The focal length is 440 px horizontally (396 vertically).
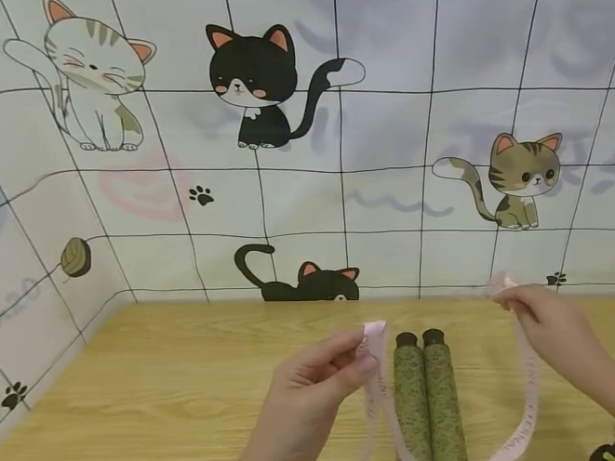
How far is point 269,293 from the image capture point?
769mm

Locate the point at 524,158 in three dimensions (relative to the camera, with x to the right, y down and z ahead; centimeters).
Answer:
(30.7, -11.5, 58.6)

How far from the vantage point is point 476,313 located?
678mm

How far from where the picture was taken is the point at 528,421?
0.413 meters

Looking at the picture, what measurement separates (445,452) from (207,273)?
46.9 centimetres

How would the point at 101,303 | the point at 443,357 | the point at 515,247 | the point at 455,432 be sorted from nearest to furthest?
1. the point at 455,432
2. the point at 443,357
3. the point at 515,247
4. the point at 101,303

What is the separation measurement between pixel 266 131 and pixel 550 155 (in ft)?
1.303

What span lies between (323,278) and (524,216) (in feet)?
1.118

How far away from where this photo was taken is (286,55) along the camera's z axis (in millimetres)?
556

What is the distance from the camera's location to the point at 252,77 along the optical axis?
57.4 cm

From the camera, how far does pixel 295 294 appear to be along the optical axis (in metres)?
0.761

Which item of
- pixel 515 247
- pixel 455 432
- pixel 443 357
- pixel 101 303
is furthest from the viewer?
pixel 101 303

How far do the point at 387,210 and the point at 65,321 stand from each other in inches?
18.55

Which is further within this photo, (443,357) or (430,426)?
(443,357)

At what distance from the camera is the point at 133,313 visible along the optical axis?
0.759 metres

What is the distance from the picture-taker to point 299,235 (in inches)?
27.54

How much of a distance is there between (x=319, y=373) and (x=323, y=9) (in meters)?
0.447

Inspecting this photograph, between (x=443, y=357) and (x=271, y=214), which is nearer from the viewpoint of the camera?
(x=443, y=357)

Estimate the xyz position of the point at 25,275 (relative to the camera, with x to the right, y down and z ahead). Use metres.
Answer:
(-0.332, 0.061, 0.614)

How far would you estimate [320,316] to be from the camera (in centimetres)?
73.9

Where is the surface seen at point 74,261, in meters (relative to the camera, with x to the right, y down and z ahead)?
(-0.315, 0.048, 0.691)

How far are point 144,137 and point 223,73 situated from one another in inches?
5.73
